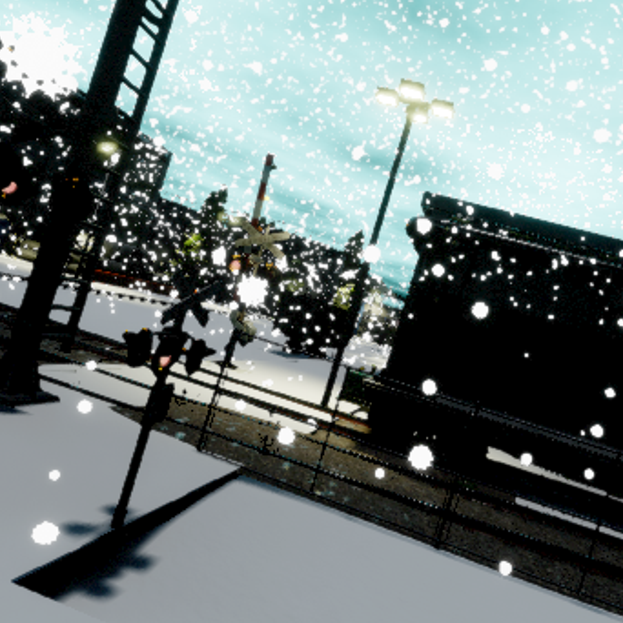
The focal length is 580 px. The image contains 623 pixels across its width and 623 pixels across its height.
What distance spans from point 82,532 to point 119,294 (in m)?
37.3

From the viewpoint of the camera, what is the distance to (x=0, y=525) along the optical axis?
225 inches

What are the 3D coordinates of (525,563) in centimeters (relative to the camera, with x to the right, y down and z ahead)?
(329, 385, 860)

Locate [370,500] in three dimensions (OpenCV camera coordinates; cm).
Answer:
(101, 309, 947)

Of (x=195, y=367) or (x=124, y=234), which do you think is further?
(x=124, y=234)

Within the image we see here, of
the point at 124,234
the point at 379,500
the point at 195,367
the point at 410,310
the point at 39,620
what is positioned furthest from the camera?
the point at 124,234

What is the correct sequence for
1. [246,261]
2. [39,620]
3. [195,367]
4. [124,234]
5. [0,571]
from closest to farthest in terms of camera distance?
[39,620] → [0,571] → [195,367] → [246,261] → [124,234]

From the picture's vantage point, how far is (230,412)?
1283cm

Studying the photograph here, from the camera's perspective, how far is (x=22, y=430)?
8.45 metres

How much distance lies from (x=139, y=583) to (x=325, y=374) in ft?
70.3

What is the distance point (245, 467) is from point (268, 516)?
1.37 metres

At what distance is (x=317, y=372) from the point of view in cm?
2733

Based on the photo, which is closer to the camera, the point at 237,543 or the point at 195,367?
the point at 195,367

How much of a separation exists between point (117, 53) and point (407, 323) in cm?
837

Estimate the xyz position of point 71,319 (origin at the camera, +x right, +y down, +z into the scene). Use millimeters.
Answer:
(-3984, 154, 10285)

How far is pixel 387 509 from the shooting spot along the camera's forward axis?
30.5 feet

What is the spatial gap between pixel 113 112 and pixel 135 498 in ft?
18.8

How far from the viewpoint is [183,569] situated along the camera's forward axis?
6.53 meters

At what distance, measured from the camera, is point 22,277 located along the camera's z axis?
33.0 metres

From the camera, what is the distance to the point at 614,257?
2922cm

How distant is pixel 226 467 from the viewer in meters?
9.26

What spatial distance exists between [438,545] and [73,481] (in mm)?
5041

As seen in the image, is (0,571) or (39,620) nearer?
(39,620)
